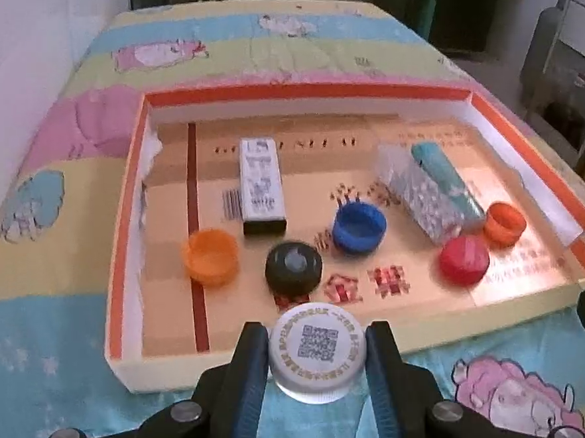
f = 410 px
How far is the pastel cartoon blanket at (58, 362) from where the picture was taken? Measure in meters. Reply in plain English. From the viewpoint of this photo, the pastel cartoon blanket at (58, 362) is 0.160 meters away.
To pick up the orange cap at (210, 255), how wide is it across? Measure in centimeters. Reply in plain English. To fit around the orange cap at (210, 255), the fingers should spread 3.0 centimeters.
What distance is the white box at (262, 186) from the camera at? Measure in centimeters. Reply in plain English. From the viewpoint of this photo, the white box at (262, 186) is 24.1 centimeters away.
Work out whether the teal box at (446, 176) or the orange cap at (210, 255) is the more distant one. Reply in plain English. Of the teal box at (446, 176) and the orange cap at (210, 255), the camera is farther from the teal box.
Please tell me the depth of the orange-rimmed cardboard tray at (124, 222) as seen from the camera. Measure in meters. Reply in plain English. From where the picture was taken, the orange-rimmed cardboard tray at (124, 222) is about 0.195 meters away.
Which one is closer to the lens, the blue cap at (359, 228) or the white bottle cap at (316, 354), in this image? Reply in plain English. Between the white bottle cap at (316, 354) and the blue cap at (359, 228), the nearer to the camera turns out to be the white bottle cap.
